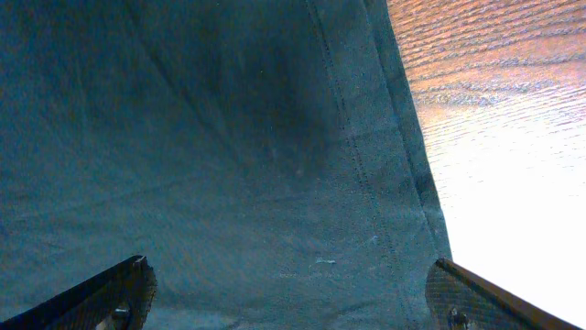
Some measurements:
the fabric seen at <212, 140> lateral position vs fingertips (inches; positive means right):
-1.6
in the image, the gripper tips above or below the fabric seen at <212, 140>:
below
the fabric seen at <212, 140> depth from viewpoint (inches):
6.1
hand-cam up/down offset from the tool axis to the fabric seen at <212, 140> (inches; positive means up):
+0.7
